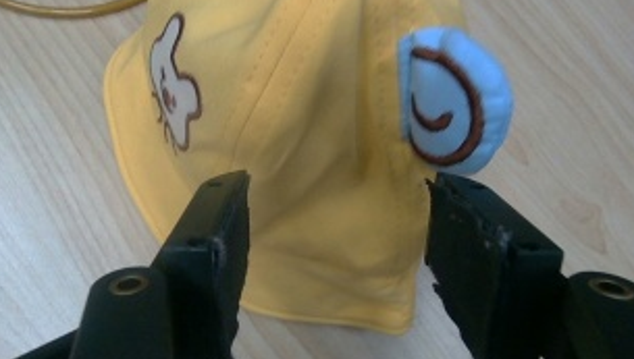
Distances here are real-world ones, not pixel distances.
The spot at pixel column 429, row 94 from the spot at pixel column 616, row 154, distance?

Around 222 millimeters

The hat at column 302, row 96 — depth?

Around 131 millimeters

